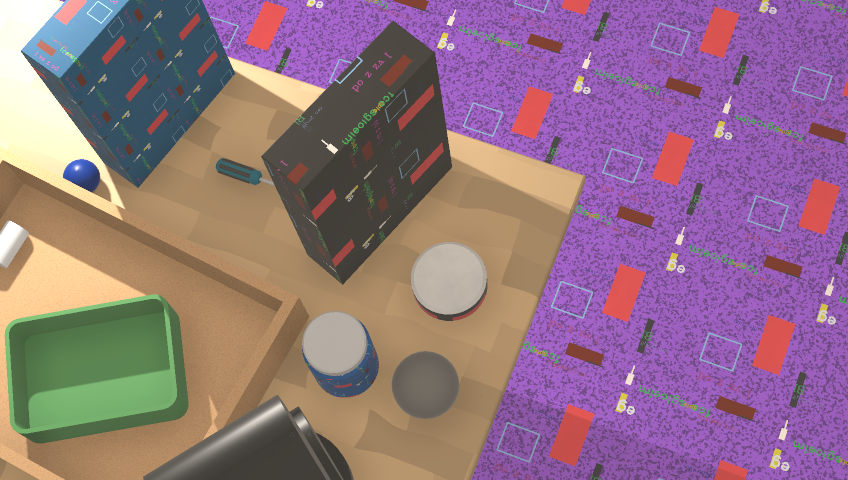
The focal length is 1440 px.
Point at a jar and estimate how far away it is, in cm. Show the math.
Position in the image: (340, 354)
Edges: (310, 369), (370, 339)
Size in pixels = sqrt((370 - 310)^2 + (369 - 339)^2) = 67 px
Physical size ≈ 7.0 cm
Distance = focal length * physical size / size in pixels = 1440 * 7.0 / 67 = 150.4 cm
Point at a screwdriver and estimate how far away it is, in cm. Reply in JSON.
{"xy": [240, 172], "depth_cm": 167.6}
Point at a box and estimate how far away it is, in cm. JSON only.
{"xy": [363, 152], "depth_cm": 142.2}
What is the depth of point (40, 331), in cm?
163.4
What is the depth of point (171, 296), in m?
1.648
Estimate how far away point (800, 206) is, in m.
2.464
